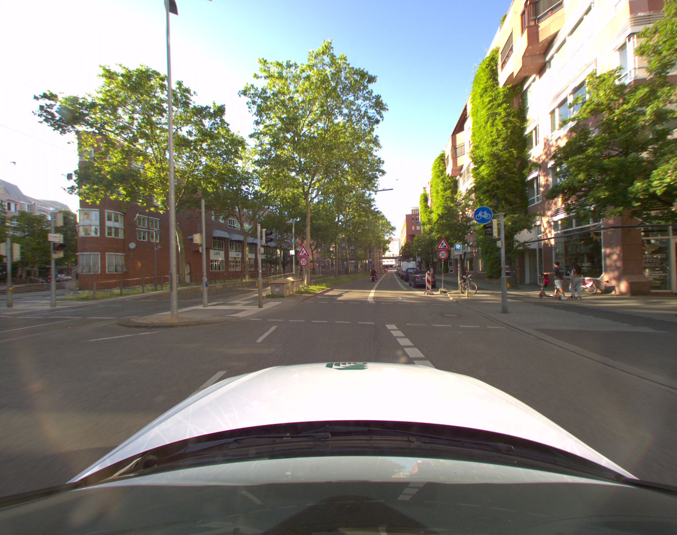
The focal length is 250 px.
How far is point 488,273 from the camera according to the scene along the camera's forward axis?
22.7 meters

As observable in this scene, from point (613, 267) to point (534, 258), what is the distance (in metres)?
7.60

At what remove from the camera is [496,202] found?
67.3 ft

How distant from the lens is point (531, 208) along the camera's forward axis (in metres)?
19.2

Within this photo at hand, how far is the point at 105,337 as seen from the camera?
5.89 meters

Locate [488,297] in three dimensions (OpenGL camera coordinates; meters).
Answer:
(6.98, -1.50, -12.20)

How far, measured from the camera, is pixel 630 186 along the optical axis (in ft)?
27.0

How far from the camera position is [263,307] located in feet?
33.3

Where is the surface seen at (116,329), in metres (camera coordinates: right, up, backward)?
(-6.03, -1.65, -6.73)

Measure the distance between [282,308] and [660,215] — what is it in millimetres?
14419

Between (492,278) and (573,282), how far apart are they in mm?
11174

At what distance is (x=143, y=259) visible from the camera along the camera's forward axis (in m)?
33.2

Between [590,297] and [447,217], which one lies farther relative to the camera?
[447,217]

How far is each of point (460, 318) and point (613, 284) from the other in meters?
10.5

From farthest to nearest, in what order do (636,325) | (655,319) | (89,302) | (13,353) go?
(89,302) → (655,319) → (636,325) → (13,353)

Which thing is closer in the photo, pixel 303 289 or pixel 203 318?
pixel 203 318

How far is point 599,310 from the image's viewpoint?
862 cm

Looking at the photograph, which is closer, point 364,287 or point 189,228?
point 364,287

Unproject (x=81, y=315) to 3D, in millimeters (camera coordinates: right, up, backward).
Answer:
(-9727, -1807, -9412)

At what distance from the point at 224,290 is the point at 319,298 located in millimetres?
11691

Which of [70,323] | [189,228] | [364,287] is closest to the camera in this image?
[70,323]

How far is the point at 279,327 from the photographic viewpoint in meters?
6.74

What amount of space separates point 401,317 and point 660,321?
6973mm
